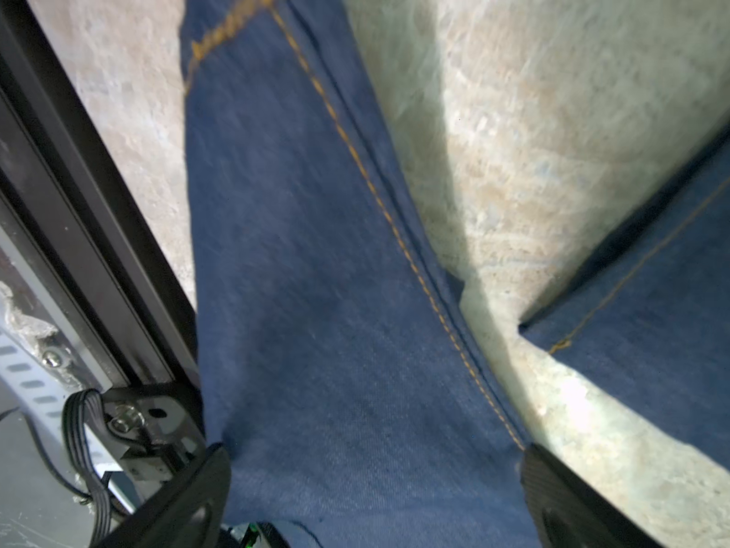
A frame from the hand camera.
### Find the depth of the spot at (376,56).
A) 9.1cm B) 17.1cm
A)

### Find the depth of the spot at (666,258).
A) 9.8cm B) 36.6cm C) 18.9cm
A)

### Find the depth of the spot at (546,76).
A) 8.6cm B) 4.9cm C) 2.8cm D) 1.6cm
A)

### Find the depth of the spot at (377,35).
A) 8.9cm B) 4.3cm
A)

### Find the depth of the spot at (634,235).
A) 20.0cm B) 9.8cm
B)

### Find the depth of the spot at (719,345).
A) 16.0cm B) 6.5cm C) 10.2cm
C)

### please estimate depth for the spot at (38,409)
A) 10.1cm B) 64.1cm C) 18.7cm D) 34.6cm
C)

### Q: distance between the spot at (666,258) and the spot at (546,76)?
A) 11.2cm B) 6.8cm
B)

